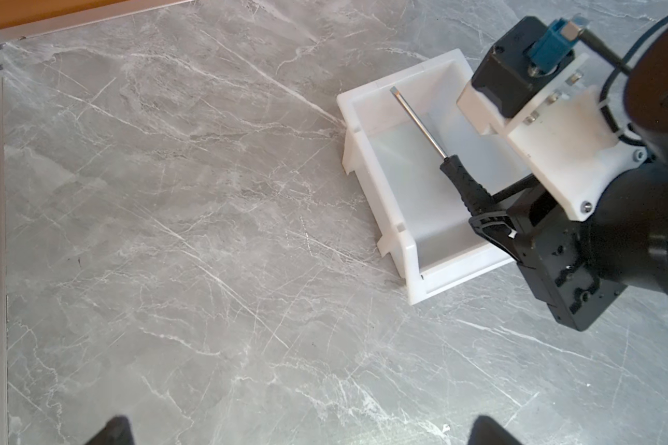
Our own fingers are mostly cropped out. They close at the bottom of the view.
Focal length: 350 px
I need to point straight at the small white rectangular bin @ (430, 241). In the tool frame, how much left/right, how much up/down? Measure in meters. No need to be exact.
Shift 0.13 meters to the right and 0.07 meters down.
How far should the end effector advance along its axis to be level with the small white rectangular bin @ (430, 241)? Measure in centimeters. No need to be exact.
I'd say 25 centimeters.
